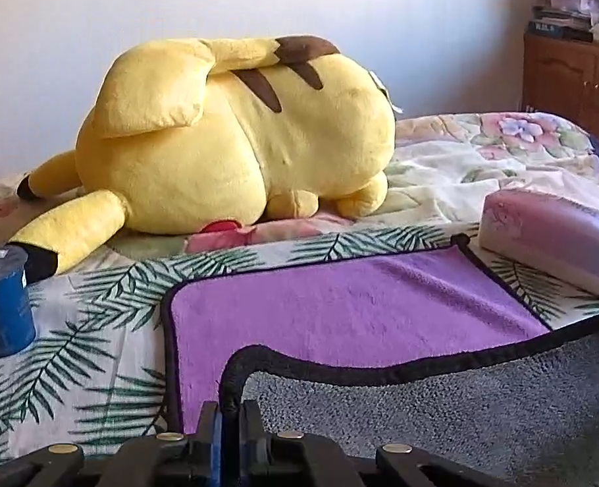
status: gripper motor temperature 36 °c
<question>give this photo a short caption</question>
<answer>folding a purple cloth near a yellow plush</answer>
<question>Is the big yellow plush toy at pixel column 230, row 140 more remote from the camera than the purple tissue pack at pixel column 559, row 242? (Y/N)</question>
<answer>Y</answer>
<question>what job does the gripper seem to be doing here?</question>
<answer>folding a two-sided cloth</answer>
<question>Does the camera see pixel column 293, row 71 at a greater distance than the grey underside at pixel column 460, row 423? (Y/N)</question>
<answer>Y</answer>
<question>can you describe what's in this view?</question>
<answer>a purple cloth with a black border and a grey underside is partly folded over on a white cover printed with green leaves, with a black gripper at the bottom edge. behind it, a big yellow plush toy with brown stripes lies on a floral bedspread. there's also a pink pack on the right, a blue container on the left and a wooden cabinet in the back corner.</answer>
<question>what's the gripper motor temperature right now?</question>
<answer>the gripper motor is at 36 °c.</answer>
